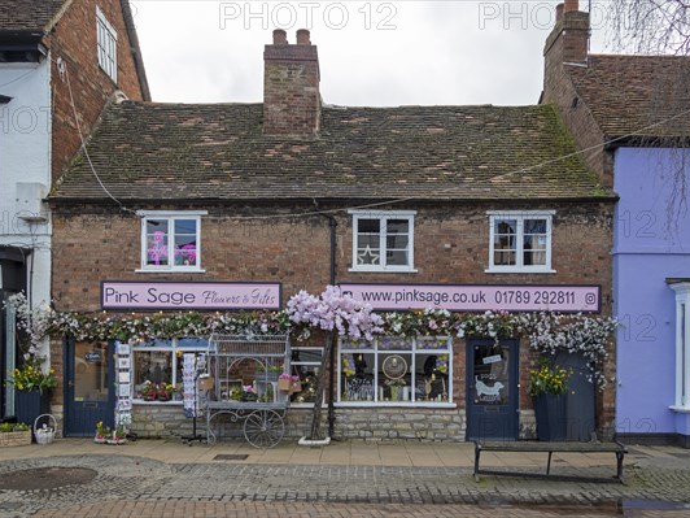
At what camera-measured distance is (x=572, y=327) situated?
1328 centimetres

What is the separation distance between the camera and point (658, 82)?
9.66 m

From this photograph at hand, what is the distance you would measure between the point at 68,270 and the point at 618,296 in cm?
1061

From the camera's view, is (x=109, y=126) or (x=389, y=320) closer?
(x=389, y=320)

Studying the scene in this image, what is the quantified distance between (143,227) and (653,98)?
30.5ft

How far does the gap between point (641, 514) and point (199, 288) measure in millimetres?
8547

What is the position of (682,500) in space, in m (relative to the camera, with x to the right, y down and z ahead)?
(4.51, 3.22, 9.29)

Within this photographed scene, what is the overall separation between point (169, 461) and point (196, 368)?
7.02ft

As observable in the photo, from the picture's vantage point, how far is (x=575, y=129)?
15.2 metres

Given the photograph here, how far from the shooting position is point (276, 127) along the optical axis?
15.7 metres

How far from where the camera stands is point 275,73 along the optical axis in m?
15.5

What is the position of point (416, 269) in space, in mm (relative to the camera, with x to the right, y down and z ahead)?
(1405, 203, 13607)

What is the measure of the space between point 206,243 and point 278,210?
5.02 feet

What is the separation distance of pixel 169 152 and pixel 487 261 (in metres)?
7.21

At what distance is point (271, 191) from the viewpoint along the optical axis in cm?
1369

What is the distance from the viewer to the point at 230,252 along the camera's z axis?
13621mm

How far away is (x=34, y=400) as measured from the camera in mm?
12964

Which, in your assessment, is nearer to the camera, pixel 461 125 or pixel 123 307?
pixel 123 307

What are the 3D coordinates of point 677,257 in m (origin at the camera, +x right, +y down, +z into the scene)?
(6.34, -0.02, 13.27)

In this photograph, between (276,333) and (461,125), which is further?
(461,125)

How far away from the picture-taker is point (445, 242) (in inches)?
536
